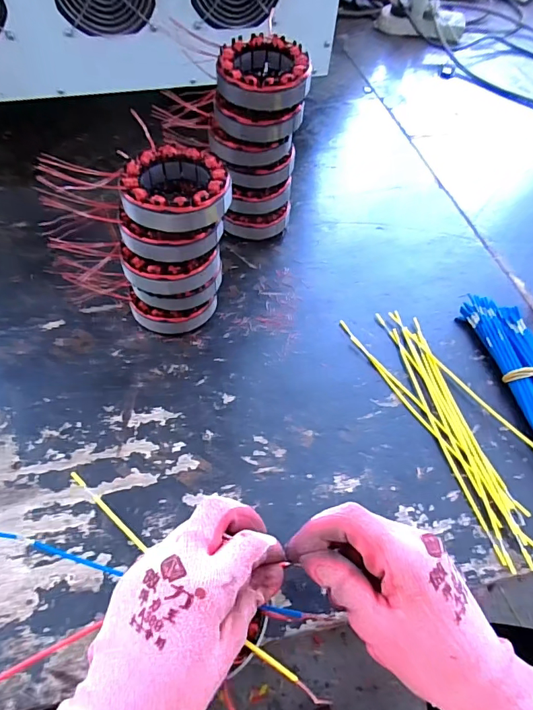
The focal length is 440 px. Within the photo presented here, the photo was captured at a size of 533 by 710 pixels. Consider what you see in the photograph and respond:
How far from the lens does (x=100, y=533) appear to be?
33.3 centimetres

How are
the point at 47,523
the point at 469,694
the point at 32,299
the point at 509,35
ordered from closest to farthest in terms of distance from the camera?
the point at 469,694
the point at 47,523
the point at 32,299
the point at 509,35

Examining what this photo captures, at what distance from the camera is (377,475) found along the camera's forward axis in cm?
37.1

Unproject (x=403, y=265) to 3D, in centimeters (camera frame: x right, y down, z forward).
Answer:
(16.3, -10.6, 52.2)

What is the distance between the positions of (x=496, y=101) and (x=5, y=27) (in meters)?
0.74

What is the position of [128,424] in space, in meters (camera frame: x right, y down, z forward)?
(-0.122, 0.062, 0.388)

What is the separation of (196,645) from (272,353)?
0.894ft

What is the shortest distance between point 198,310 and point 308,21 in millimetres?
474

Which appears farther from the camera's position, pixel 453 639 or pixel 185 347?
pixel 185 347

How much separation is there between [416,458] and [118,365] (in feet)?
0.95

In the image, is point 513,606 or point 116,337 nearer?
point 116,337

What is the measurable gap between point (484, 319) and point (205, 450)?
313 mm

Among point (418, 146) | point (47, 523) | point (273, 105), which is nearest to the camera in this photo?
point (47, 523)

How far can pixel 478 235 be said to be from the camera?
0.55 meters

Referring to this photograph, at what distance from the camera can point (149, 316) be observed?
1.400 feet

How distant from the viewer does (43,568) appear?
0.32 metres

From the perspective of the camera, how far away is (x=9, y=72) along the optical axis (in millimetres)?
550

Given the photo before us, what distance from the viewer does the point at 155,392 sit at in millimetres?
411

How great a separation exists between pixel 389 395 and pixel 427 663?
0.23m

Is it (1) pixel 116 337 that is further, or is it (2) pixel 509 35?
(2) pixel 509 35

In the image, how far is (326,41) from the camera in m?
0.63

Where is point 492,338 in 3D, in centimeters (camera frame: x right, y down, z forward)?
(22.9, -1.7, 44.3)

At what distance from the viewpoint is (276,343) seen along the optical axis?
0.45 metres
